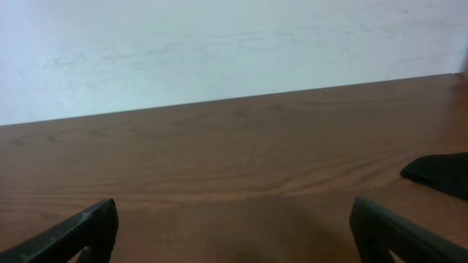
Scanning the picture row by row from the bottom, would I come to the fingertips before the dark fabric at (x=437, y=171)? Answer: yes
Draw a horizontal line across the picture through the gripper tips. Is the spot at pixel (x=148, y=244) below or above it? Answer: below
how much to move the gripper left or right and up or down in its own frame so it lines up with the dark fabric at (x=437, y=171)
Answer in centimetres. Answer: right by 27.0 centimetres and down by 10.6 centimetres
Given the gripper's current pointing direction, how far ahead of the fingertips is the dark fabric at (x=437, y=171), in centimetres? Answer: ~18.9 centimetres
